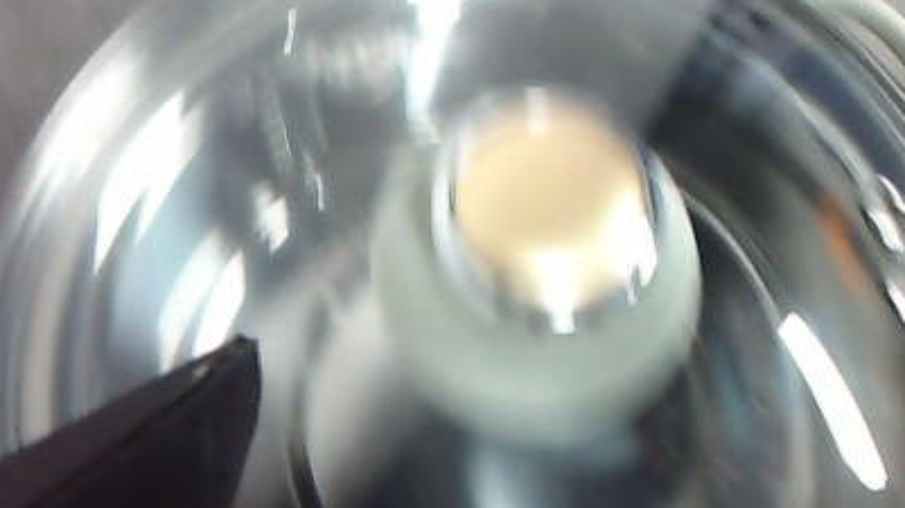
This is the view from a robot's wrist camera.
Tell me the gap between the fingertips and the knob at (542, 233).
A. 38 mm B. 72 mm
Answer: B.
